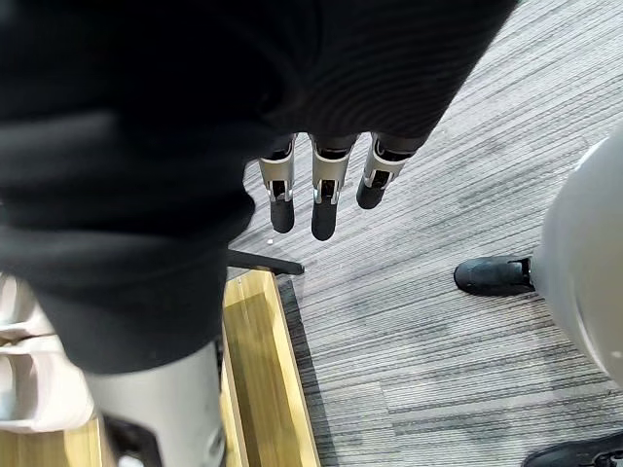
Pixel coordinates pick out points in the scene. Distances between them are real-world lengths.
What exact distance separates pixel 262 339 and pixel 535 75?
0.720 metres

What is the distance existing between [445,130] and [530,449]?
572 millimetres

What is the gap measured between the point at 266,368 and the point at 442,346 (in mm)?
346

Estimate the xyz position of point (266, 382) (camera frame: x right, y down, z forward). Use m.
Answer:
(-0.073, 0.279, 0.602)

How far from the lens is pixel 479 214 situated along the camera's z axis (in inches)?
21.12

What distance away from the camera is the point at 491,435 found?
1.597ft

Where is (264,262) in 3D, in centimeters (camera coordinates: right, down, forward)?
(-7.8, 3.3, 60.7)

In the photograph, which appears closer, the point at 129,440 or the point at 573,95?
the point at 129,440

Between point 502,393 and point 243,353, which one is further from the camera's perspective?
point 243,353

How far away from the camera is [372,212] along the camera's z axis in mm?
647

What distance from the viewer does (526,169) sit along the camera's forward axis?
0.508 m

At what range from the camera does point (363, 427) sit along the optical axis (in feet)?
1.972

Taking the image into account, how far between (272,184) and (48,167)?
0.338ft

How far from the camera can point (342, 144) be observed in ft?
0.363

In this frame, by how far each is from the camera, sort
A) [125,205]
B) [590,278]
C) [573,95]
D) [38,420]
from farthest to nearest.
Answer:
1. [573,95]
2. [38,420]
3. [590,278]
4. [125,205]

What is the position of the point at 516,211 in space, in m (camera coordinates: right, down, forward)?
(0.372, -0.061, 0.508)

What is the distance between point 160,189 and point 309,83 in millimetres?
36

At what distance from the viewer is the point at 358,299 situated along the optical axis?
0.640 meters

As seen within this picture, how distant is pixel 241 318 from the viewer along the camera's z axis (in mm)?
651

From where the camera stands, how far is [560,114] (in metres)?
0.492

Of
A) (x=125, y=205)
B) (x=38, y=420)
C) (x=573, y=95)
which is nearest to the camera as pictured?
(x=125, y=205)

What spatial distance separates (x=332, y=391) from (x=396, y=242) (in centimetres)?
35.4

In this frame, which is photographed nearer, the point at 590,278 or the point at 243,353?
the point at 590,278
